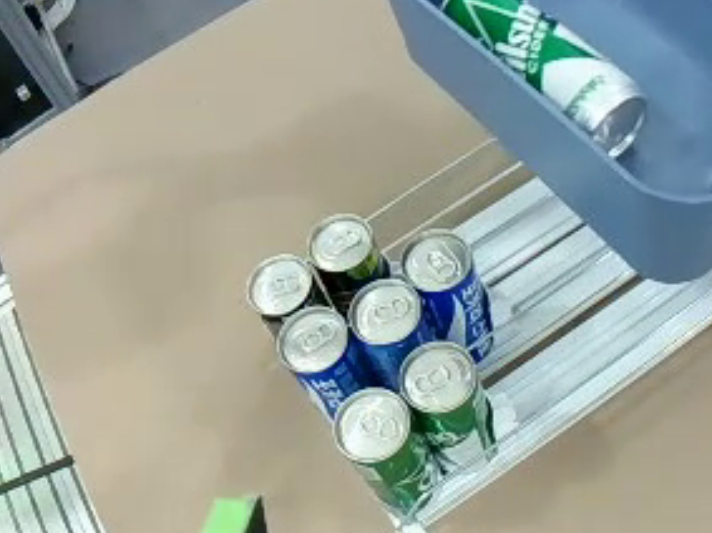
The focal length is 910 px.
Q1. What is the direct line distance between the spot at pixel (232, 315) and the dispenser at (579, 290), in mm?
A1. 316

Q2. How far from the spot at pixel (177, 214) is the spot at pixel (574, 144), in mm?
A2. 564

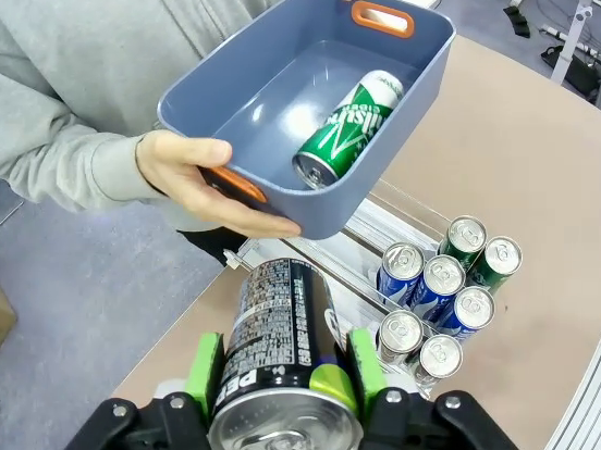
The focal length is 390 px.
Q3. What is the direct line distance between the spot at pixel (17, 421) and the green can at (345, 128), in mm?
A3. 2001

Q4. How far from the spot at pixel (510, 22) is the spot at pixel (416, 97), in mm?
A4. 2552

